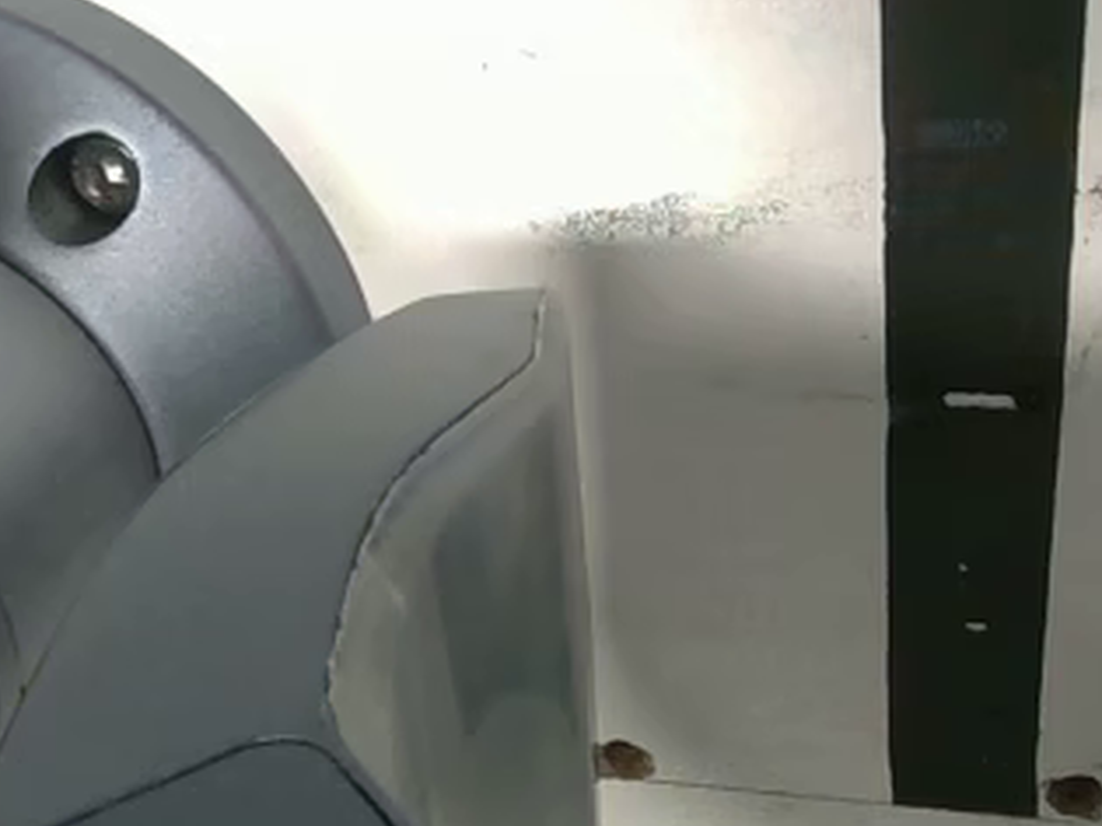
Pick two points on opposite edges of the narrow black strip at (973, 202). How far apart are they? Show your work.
Actual size ≈ 2.0 cm
Opposite edges: (883, 197), (1072, 208)
Size in the image = √((1072 − 883)² + (208 − 197)²) = 189 px
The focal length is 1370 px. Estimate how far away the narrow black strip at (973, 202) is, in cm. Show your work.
Depth = focal length × actual size / size in the image = 1370 × 2.0 / 189 = 14.5 cm
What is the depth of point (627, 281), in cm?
16.4
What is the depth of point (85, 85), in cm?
15.4
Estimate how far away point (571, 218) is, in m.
0.161
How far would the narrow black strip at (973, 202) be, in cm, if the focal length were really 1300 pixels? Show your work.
Depth = focal length × actual size / size in the image = 1300 × 2.0 / 189 = 13.8 cm
